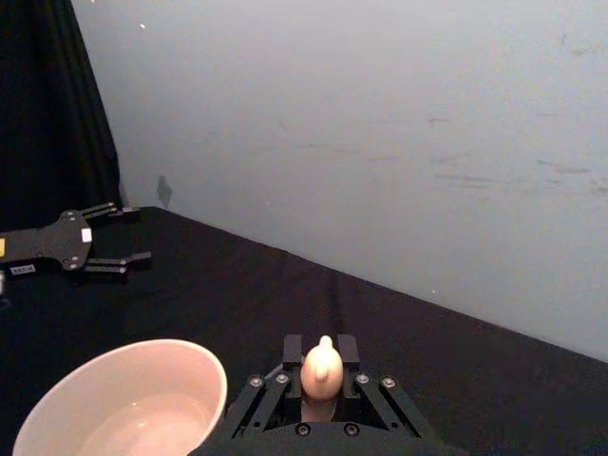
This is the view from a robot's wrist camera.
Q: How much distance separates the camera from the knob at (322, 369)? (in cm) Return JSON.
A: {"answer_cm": 13.6}
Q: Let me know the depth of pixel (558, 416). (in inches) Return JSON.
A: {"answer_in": 11.9}
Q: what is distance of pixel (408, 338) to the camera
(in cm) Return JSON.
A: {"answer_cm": 40.3}
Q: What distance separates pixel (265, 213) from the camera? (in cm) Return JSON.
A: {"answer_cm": 63.2}
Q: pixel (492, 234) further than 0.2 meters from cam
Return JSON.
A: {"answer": true}
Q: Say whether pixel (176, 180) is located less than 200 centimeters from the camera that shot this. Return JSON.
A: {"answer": true}
